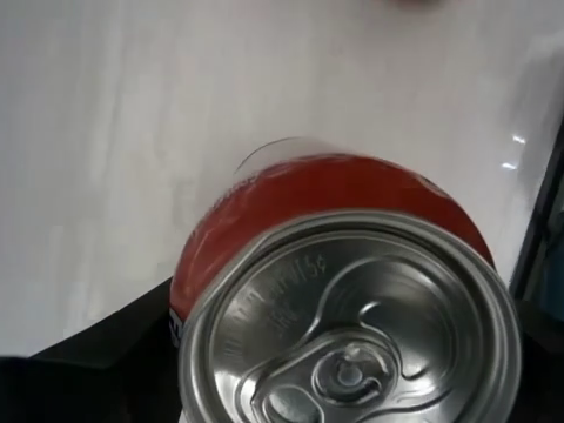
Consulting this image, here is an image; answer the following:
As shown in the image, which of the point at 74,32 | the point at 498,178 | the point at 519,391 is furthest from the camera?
the point at 498,178

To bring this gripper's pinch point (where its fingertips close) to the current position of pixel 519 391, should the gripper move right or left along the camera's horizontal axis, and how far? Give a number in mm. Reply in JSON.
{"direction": "right", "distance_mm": 33}

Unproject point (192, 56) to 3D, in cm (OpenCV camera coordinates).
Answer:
(-5.1, -8.6, 21.2)

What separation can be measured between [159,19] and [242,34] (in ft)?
0.151

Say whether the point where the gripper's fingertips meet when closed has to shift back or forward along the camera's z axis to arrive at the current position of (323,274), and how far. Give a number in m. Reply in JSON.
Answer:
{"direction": "back", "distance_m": 0.042}

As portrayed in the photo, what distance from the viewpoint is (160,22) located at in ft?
0.680

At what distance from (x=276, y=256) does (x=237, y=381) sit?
0.079 ft

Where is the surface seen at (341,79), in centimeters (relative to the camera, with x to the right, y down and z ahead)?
(3.4, -7.7, 22.2)

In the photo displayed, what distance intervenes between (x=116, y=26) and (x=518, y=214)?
26.7 cm

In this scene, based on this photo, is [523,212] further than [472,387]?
Yes

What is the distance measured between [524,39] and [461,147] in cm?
7.3

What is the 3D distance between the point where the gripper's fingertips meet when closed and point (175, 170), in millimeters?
138

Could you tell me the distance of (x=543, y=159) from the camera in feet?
0.794

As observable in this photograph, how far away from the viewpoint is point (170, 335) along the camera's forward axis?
0.236ft

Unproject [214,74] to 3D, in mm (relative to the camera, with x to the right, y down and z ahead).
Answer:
(-38, -77, 214)

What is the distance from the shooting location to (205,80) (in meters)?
0.214

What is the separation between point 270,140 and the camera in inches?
8.77

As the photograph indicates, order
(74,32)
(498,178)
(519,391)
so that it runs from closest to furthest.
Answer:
1. (519,391)
2. (74,32)
3. (498,178)

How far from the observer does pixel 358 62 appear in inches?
8.72

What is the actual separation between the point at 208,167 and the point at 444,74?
0.150m

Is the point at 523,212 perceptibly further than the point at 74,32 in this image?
Yes

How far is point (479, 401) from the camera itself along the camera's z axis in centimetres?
6.8

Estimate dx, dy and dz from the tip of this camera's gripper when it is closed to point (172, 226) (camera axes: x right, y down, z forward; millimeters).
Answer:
(-73, -11, 116)

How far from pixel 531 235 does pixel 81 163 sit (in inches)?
11.14

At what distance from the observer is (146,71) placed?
0.690ft

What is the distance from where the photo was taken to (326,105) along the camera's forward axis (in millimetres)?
223

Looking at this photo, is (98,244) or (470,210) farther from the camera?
(470,210)
